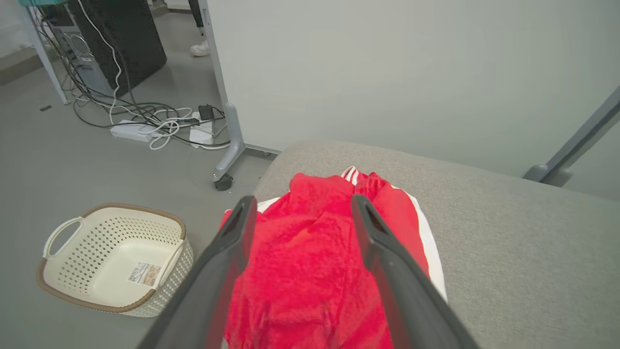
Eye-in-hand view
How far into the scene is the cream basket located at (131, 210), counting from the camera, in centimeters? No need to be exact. 62 cm
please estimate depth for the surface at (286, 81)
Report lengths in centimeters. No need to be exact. 67 cm
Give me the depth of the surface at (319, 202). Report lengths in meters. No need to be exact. 0.28 m
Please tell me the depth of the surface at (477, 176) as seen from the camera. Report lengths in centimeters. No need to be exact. 39 cm
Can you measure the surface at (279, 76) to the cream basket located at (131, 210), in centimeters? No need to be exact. 54 cm
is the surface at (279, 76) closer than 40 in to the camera Yes
